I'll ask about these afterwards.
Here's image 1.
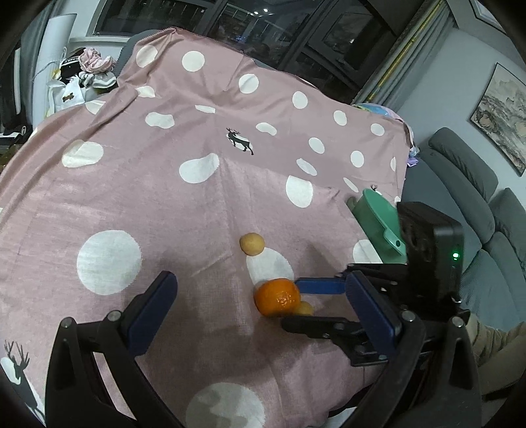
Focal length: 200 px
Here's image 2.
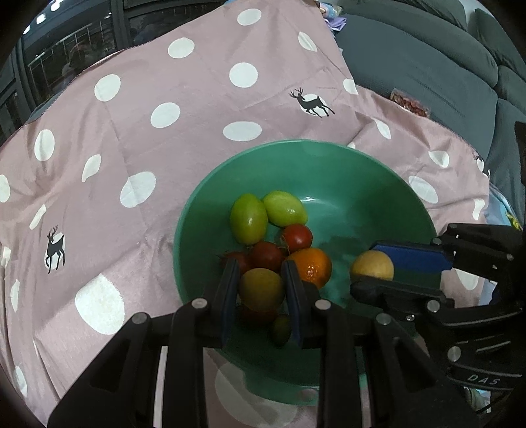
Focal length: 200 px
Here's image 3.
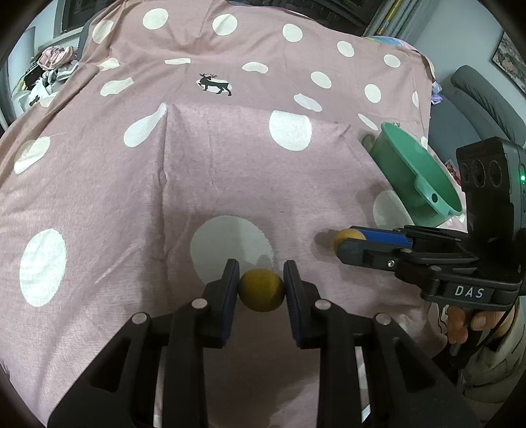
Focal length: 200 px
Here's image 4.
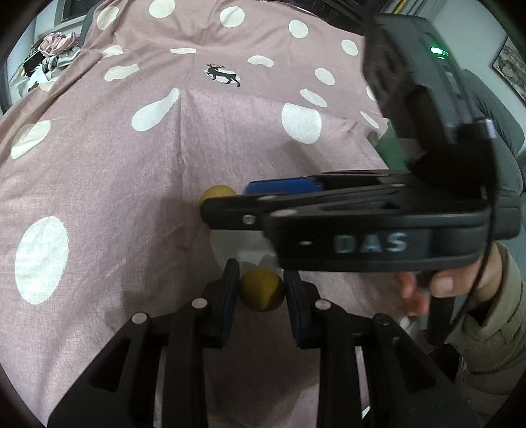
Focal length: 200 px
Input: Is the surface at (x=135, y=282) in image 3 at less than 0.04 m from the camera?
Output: No.
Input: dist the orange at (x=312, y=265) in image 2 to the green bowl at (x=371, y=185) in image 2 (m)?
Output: 0.109
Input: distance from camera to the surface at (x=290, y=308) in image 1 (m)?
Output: 0.171
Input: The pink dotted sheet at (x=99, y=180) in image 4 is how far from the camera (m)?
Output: 0.128
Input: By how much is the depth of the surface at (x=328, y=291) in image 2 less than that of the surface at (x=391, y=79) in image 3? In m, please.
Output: 0.312
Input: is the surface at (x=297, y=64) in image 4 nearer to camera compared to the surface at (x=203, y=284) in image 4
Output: No.
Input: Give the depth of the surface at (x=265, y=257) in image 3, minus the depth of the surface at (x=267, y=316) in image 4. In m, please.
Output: 0.042
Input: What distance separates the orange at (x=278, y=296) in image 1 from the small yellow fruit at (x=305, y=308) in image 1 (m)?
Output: 0.044
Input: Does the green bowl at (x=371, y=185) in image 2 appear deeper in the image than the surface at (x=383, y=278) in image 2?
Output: Yes.
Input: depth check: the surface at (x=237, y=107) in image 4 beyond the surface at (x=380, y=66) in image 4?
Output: Yes.
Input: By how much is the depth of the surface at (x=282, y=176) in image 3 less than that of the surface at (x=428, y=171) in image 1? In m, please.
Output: 0.624
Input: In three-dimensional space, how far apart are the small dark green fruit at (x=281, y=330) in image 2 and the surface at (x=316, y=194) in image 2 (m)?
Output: 0.153
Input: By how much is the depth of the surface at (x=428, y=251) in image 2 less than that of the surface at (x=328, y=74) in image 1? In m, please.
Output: 1.326
